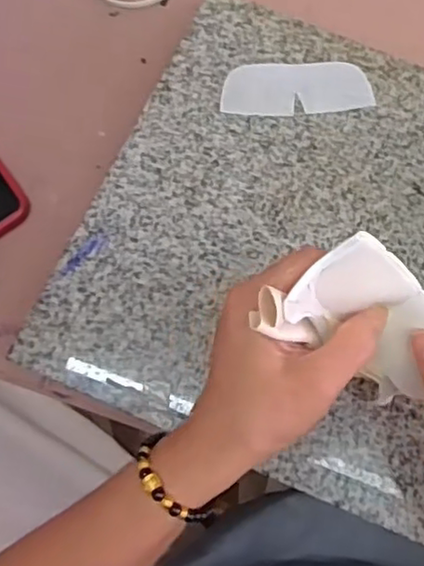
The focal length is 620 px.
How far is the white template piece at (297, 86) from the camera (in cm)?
44.5
